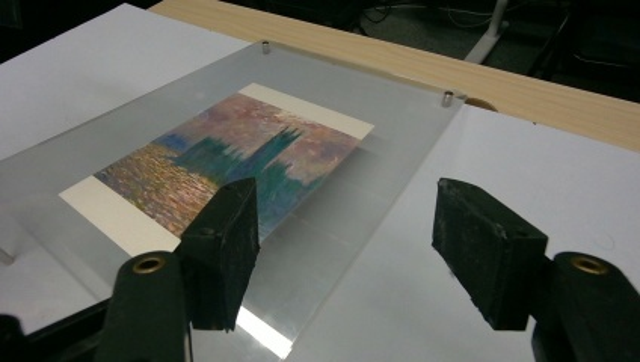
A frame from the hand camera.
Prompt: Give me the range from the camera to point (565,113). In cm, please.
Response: 31.1

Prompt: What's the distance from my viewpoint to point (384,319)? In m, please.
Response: 0.197

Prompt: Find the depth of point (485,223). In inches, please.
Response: 2.9

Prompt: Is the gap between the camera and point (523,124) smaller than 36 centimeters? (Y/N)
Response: Y

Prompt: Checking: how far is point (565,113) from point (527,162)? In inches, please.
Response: 4.2

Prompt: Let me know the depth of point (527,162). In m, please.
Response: 0.252

